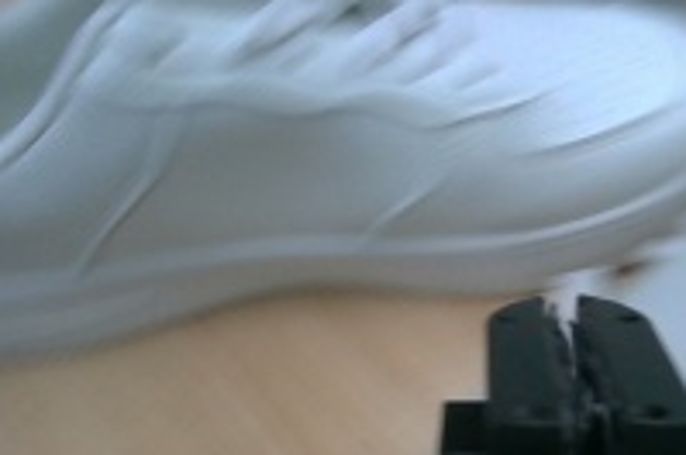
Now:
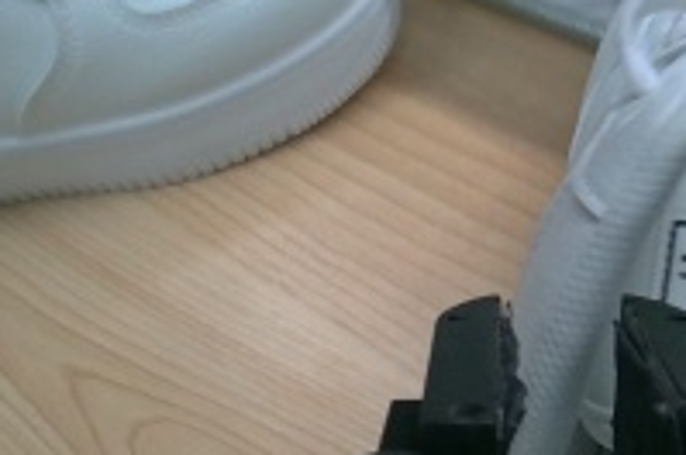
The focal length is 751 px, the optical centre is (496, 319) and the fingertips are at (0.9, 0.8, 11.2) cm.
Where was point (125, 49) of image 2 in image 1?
[487, 181]
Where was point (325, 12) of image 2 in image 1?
[669, 175]
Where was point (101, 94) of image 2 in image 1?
[455, 216]
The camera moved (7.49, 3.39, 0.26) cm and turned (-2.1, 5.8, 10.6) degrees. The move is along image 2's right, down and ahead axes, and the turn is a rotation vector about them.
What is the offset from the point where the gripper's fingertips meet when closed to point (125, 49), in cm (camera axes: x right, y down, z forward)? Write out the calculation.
Match in image 1: (487, 181)
Lens distortion: small
With the camera's turn undone = (487, 181) rotated by (2.1, -5.8, -10.6) degrees = (382, 162)
Shift in x = 382 - 125 = 257 px
Pixels from centre = 382 - 496 = -114 px
Depth = (focal length · move right - pixels from centre · move ahead) / shift = (751 · 7.49 - (-114) · 0.26) / 257 = (5624.99 - (-29.64)) / 257 = 5654.63 / 257 = 22.0 cm
Right of the camera ≈ -11.0 cm
Down from the camera ≈ -8.0 cm
Offset = (right, down, depth) - fingertips = (-11.0, -8.0, 22.0) - (0.9, 0.8, 11.2) = (-11.9, -8.8, 10.8) cm
Between the fingers? no
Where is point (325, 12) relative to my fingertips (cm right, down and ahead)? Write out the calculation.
Match in image 1: (669, 175)
Lens distortion: small
With the camera's turn undone = (669, 175) rotated by (2.1, -5.8, -10.6) degrees = (561, 127)
Shift in x = 561 - 325 = 236 px
Pixels from centre = 561 - 496 = 65 px
Depth = (focal length · move right - pixels from centre · move ahead) / shift = (751 · 7.49 - 65 · 0.26) / 236 = (5624.99 - 16.9) / 236 = 5608.09 / 236 = 23.8 cm
Right of the camera = (x - centre x) · depth / focal length = (325 - 496) · 23.8 / 751 = -5.4 cm
Down from the camera = (y - centre y) · depth / focal length = (12 - 319) · 23.8 / 751 = -9.7 cm
Offset = (right, down, depth) - fingertips = (-5.4, -9.7, 23.8) - (0.9, 0.8, 11.2) = (-6.3, -10.5, 12.6) cm
Between the fingers? no
